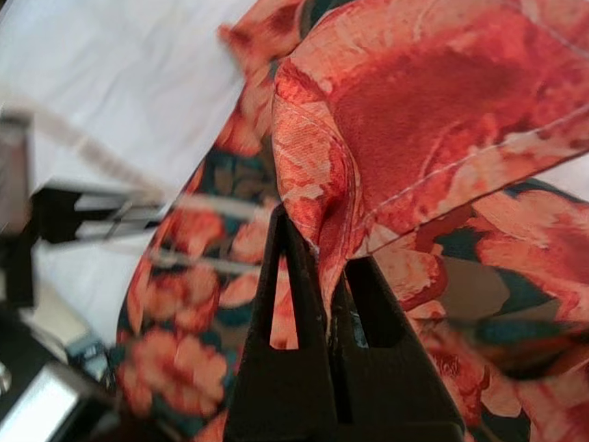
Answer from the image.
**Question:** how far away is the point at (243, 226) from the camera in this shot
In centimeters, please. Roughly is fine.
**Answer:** 45 cm

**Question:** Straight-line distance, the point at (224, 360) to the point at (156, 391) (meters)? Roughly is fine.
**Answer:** 0.09 m

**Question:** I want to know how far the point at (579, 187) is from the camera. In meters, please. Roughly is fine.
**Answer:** 0.38 m

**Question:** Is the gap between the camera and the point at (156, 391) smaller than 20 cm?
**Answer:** no

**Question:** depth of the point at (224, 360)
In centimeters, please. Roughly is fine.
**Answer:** 43 cm

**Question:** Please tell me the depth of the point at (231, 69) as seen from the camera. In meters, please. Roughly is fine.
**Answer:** 0.47 m

